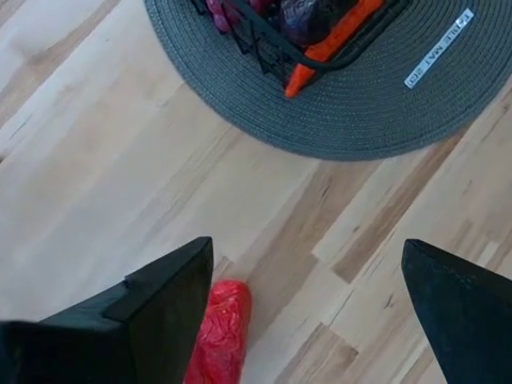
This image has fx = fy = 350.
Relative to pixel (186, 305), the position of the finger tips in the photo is higher.
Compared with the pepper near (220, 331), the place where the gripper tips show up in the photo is higher.
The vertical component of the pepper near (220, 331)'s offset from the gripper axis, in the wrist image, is 4.3 inches down.
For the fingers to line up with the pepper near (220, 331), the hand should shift 2.1 inches to the left.
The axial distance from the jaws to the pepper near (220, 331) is 3.6 inches.
